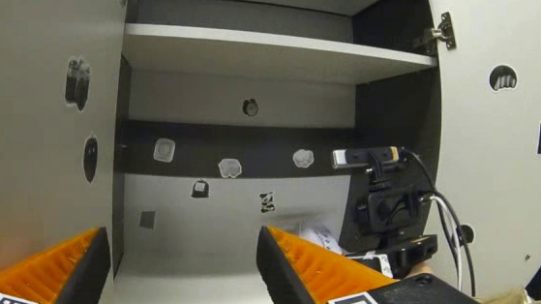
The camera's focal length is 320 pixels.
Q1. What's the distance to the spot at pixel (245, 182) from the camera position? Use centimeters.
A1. The spot at pixel (245, 182) sits about 60.5 centimeters away.

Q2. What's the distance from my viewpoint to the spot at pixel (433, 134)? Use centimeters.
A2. Looks like 41.9 centimeters.

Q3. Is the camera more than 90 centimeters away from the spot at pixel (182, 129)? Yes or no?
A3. no

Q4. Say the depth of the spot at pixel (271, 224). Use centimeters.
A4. 62.8 centimeters from the camera.

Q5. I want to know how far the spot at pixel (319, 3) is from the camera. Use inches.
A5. I'd estimate 20.7 inches.

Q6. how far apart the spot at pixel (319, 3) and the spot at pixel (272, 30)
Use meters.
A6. About 0.114 meters.

